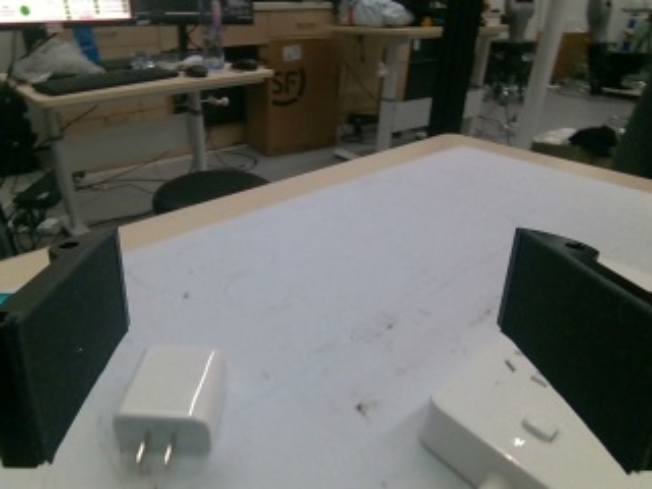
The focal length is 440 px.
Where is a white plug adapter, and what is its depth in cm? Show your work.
Position in the image: (170, 412)
Endpoints: (169, 347), (169, 461)
Apparent size = 461 - 347 = 114 px
Real size ≈ 5.8 cm
Distance from the camera = focal length · real size / apparent size = 440 · 5.8 / 114 = 22.4 cm
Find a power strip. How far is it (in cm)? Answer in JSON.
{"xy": [506, 432], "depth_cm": 19.4}
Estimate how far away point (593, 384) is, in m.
0.07
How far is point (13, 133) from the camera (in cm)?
234.5
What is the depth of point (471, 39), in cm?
134.1
